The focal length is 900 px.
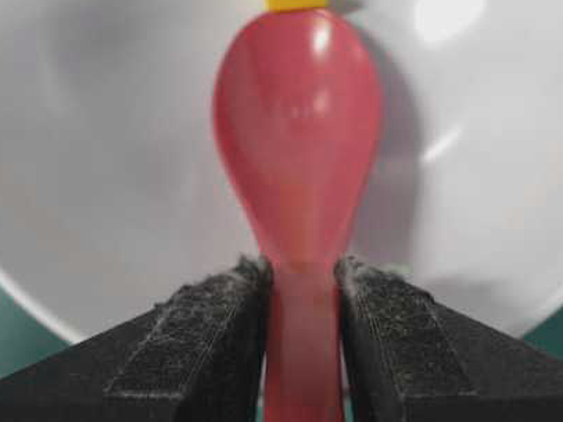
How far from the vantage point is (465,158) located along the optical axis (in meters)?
0.205

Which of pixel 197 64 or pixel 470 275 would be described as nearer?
pixel 470 275

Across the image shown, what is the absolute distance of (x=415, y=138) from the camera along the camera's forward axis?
0.216m

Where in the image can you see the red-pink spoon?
[300,146]

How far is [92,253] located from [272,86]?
54 mm

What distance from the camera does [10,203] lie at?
0.189m

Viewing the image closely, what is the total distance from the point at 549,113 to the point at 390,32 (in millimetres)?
49

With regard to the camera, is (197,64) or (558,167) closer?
(558,167)

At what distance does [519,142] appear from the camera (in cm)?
19.5

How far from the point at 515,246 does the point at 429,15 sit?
69 mm

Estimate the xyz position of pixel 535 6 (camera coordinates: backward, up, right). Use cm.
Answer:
(-19.9, 4.5, 5.6)

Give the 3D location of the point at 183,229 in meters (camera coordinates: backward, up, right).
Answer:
(-0.208, -0.004, -0.022)

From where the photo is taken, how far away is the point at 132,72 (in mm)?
218

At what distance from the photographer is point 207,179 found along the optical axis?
215 millimetres

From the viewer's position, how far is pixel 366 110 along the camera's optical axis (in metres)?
0.196

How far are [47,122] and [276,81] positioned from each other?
5.2cm

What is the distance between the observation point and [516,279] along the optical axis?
169mm
